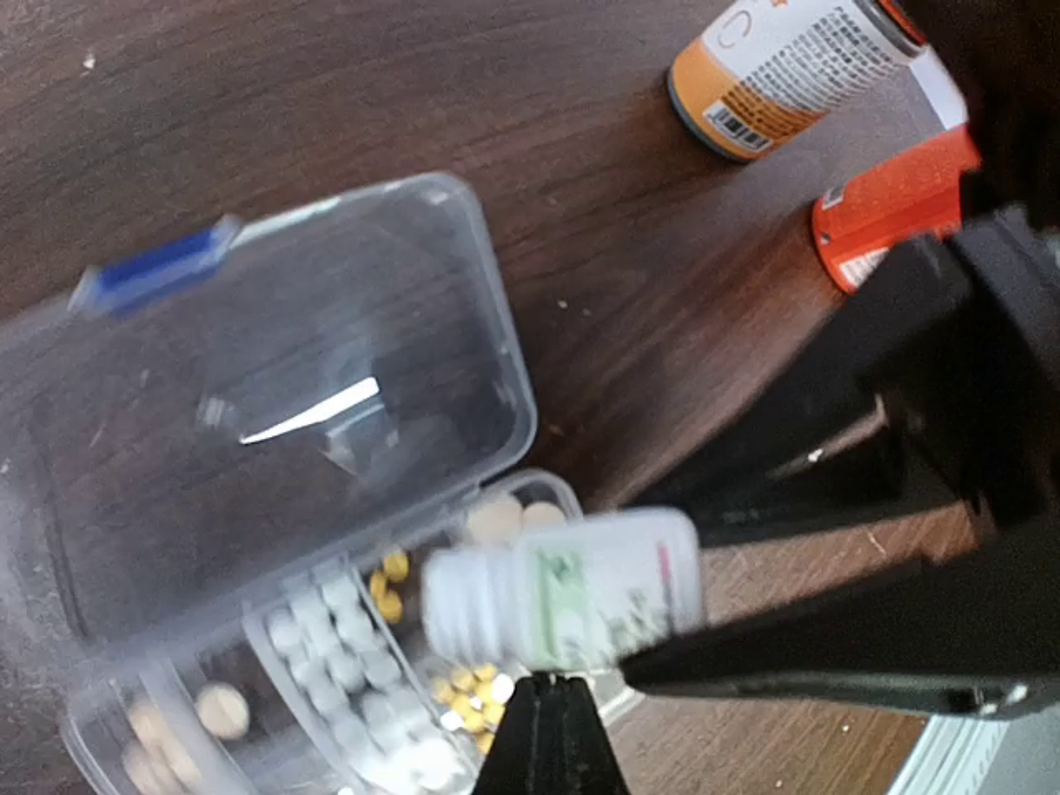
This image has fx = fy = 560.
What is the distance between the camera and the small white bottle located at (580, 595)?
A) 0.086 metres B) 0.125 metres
A)
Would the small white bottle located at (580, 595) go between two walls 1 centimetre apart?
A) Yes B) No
B)
